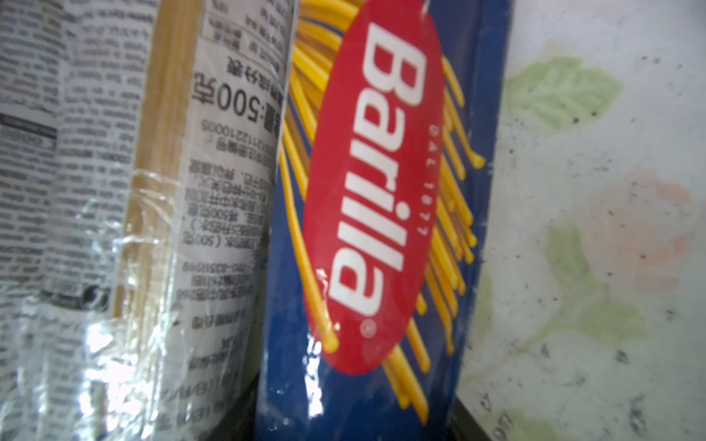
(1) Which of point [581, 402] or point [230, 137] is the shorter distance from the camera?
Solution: Point [230, 137].
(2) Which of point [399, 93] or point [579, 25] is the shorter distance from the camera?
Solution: Point [399, 93].
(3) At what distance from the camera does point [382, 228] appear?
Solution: 59 millimetres.
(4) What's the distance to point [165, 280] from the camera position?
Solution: 69 millimetres.
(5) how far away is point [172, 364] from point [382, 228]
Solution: 69 millimetres.
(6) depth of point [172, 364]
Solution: 70 millimetres.
